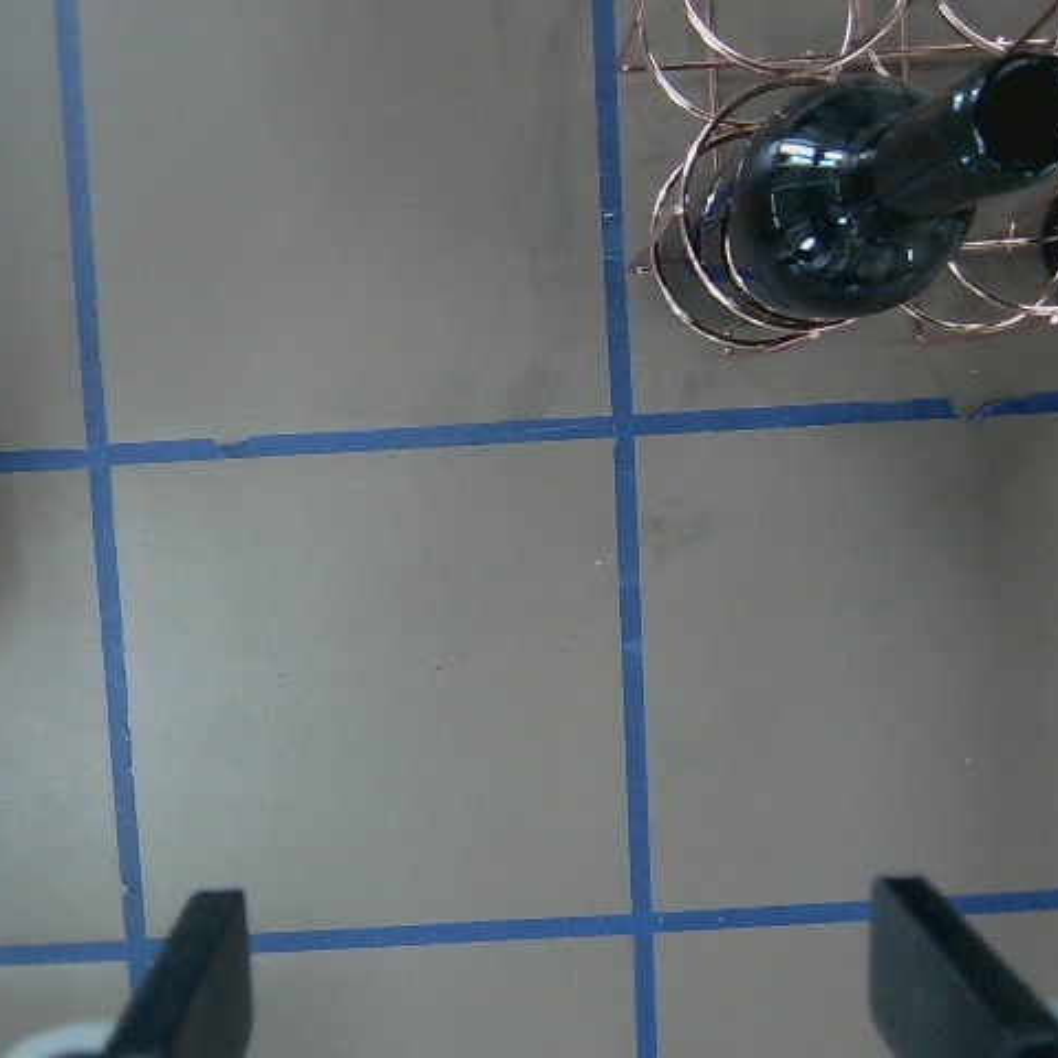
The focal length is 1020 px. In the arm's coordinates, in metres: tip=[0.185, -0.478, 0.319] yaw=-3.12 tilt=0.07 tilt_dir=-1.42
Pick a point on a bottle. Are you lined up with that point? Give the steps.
Bottle: at (856, 188)
Where the gripper would land: (511, 636)
Gap right in the image ≈ 0.096 m
Gap up in the image ≈ 0.150 m
Image right, in the arm's axes = (cos(yaw), sin(yaw)) = (cos(-3.12), sin(-3.12)) = (-1.000, -0.022)
Image up, in the arm's axes = (-sin(yaw), cos(yaw)) = (0.022, -1.000)
Move = gap right × image right + gap up × image up = 0.096 × (-1.000, -0.022) + 0.150 × (0.022, -1.000) = (-0.093, -0.152) m
Target = tip + move = (0.185, -0.478) + (-0.093, -0.152) = (0.092, -0.630) m
Distance to move = √((-0.093)² + (-0.152)²) = 0.178 m
Lined up (within 0.02 m)? 0.178 ≥ 0.02, so no
